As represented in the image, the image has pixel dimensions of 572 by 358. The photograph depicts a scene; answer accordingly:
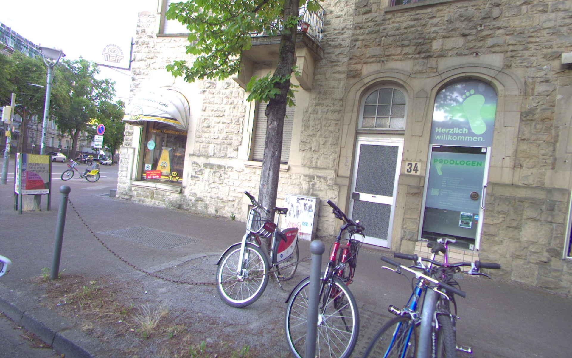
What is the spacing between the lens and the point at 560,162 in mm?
5094

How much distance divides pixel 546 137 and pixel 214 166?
24.4 ft

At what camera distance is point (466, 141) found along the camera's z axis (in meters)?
5.96

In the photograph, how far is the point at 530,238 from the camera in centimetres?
522

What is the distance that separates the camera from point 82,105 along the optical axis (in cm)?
4386

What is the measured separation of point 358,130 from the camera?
6916mm

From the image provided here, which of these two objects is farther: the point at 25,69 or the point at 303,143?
the point at 25,69

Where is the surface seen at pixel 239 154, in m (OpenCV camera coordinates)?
(-1.33, -0.86, 8.20)

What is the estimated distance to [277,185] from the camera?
13.2 feet

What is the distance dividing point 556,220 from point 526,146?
1323 millimetres

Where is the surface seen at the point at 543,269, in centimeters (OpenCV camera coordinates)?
(445, 138, 511)

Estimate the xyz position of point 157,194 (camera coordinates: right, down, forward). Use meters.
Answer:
(-3.96, 0.21, 8.99)

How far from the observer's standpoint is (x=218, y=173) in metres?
8.34

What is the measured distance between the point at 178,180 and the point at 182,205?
86 centimetres

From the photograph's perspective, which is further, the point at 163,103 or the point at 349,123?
the point at 163,103

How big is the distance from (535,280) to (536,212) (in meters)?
1.15

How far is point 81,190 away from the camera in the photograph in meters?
11.8

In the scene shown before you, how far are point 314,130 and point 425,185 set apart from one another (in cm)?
283

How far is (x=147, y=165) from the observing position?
9.72m

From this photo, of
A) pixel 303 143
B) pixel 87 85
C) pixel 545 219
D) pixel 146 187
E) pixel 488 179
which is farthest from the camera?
pixel 87 85

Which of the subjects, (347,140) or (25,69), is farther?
(25,69)

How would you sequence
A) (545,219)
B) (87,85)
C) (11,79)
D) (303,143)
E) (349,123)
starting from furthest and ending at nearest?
(87,85) → (11,79) → (303,143) → (349,123) → (545,219)

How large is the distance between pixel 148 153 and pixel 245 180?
156 inches
